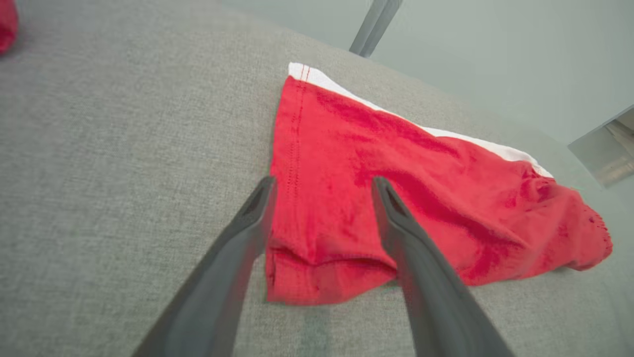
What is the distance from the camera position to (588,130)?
88.4cm

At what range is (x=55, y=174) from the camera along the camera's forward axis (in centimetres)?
11.4

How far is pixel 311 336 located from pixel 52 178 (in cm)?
15.0

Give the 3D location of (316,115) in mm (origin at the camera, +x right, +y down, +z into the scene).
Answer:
(0, -44, 191)

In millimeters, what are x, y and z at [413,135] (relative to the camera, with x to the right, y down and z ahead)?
(83, -31, 208)

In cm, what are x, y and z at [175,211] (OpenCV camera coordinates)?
(-7.4, 2.1, 12.6)

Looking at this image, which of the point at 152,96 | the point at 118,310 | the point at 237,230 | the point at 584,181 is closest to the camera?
the point at 237,230

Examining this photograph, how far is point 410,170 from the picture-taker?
18.1cm

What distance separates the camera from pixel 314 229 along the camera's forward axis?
13.8 cm

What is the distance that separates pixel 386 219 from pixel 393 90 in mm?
250

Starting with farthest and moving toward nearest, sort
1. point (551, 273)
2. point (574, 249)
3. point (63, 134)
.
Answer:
point (551, 273)
point (574, 249)
point (63, 134)

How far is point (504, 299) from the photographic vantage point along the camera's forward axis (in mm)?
177

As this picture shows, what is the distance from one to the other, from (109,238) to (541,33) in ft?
3.046

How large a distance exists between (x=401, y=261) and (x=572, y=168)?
550 millimetres

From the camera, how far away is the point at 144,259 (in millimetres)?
111

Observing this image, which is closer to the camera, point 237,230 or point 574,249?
point 237,230

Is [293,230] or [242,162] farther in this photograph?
[242,162]

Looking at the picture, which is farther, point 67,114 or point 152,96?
point 152,96

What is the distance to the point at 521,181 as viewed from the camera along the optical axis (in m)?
0.227

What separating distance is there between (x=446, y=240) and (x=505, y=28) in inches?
27.97

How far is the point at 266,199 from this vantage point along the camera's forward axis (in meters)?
0.090

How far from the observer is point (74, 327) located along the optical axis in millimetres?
90

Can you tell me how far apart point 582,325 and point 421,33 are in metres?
0.636
